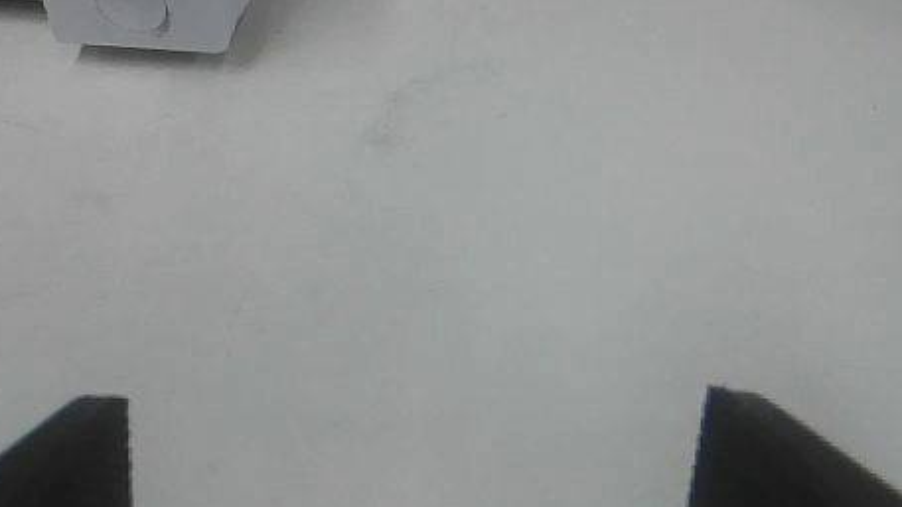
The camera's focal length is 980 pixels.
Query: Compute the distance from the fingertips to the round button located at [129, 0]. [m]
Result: about 0.427 metres
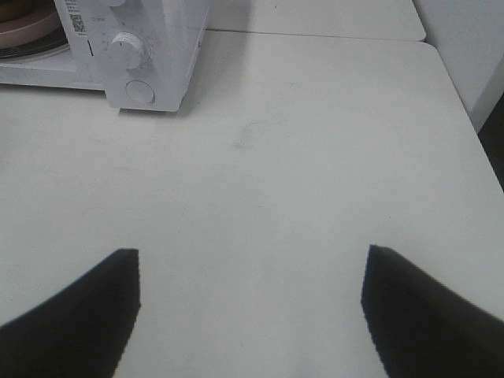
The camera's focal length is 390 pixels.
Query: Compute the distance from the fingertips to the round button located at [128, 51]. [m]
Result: about 0.386 metres
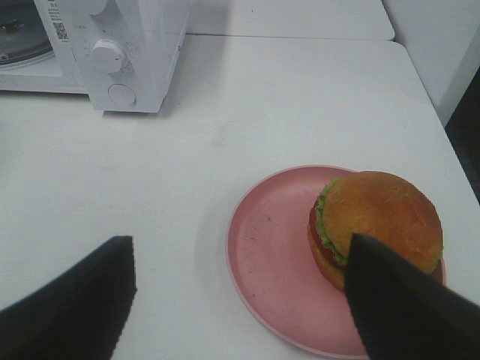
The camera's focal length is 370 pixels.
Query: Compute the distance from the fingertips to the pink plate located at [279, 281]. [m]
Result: about 0.270 metres
